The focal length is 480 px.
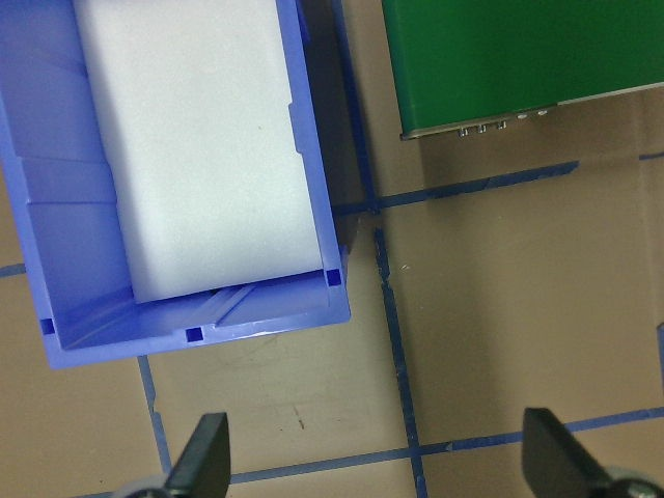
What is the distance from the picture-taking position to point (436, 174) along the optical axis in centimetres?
42.4

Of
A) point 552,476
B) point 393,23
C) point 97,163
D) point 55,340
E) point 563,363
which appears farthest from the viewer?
point 563,363

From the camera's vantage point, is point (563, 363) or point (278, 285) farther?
point (563, 363)

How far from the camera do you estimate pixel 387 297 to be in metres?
0.441

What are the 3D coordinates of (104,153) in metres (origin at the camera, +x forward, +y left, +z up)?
(0.399, 0.193, 0.080)

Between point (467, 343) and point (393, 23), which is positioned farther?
point (467, 343)

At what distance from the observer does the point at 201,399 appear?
46.4 cm

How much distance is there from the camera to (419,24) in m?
0.344

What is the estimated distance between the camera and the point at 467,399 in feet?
1.474

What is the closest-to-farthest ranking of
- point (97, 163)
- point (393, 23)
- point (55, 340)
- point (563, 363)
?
point (55, 340) < point (393, 23) < point (97, 163) < point (563, 363)

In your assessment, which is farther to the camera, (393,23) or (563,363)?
(563,363)

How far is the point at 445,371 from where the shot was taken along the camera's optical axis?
44.7 cm

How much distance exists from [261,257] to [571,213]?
0.895 feet

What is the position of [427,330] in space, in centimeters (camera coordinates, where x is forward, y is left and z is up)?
(44.3, -8.5, -7.5)

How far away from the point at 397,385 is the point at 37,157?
34.7 cm

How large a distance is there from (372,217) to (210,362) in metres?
0.208

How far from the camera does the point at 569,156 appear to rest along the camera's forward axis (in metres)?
0.416

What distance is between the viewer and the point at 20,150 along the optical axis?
0.312m

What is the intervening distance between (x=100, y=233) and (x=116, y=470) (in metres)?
0.257

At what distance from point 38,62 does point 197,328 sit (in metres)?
0.223

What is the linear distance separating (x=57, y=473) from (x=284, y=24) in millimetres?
481

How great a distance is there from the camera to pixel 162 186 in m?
0.401

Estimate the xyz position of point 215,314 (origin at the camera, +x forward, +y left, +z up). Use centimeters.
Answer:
(34.0, 8.6, -4.6)
